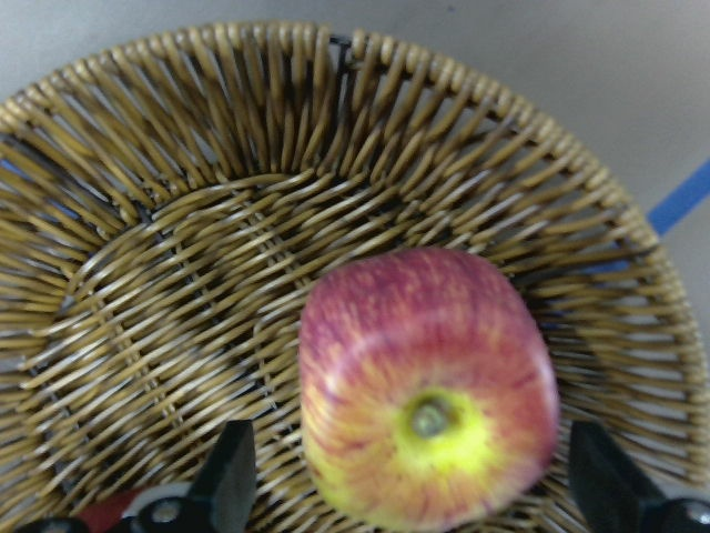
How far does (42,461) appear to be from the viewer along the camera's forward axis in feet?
0.578

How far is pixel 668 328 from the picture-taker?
5.63 inches

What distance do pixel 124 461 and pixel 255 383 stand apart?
5.3 centimetres

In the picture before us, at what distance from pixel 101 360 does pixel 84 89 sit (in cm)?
9.0

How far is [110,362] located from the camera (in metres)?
0.170

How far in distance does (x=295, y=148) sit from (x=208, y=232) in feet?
0.128

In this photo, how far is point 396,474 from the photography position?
11.4 centimetres

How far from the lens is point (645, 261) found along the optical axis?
139 millimetres

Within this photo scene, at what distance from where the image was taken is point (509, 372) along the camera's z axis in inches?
4.29

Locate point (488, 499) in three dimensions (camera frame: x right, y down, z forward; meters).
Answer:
(0.030, 0.053, 0.118)

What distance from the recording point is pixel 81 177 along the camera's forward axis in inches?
5.69

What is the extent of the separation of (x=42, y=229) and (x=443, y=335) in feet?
0.401

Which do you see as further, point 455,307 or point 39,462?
point 39,462

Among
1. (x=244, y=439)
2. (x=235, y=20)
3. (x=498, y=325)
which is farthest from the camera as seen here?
(x=235, y=20)

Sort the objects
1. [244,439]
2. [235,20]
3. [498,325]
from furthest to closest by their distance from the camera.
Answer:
[235,20]
[244,439]
[498,325]

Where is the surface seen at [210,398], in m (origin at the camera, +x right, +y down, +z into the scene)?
(-0.050, 0.044, 0.174)

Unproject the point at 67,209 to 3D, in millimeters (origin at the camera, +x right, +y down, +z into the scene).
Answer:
(-86, -18, 153)

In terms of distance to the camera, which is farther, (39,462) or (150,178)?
(39,462)

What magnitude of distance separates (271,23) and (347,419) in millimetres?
93

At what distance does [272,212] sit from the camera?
165 millimetres

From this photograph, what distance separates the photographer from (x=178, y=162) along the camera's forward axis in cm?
15.2

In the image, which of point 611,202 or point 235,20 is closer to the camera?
point 611,202

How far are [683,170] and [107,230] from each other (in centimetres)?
18.9
